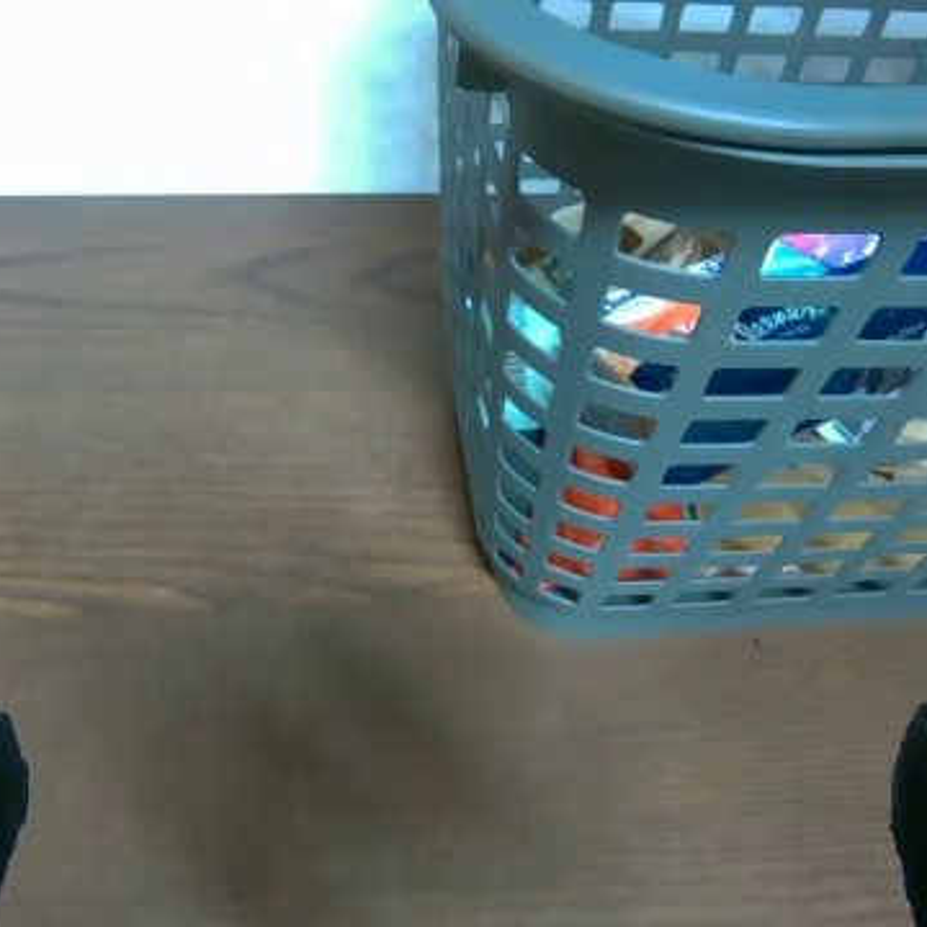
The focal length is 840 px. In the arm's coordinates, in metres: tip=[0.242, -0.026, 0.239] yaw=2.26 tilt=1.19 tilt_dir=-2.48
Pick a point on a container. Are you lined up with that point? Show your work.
Container: pixel (825, 104)
Going straight down, the gripper lands: below the picture
Offset right in the picture ≈ 0.074 m
Offset up in the picture ≈ 0.114 m
Picture right, in the arm's axes = (cos(yaw), sin(yaw)) = (cos(2.26), sin(2.26)) = (-0.636, 0.772)
Picture up, in the arm's axes = (-sin(yaw), cos(yaw)) = (-0.772, -0.636)
Move = offset right × picture right + offset up × picture up = 0.074 × (-0.636, 0.772) + 0.114 × (-0.772, -0.636) = (-0.135, -0.015) m
Goal = tip + move = (0.242, -0.026) + (-0.135, -0.015) = (0.107, -0.041) m
Distance to move = √((-0.135)² + (-0.015)²) = 0.136 m
Lined up (within 0.02 m)? 0.136 ≥ 0.02, so no
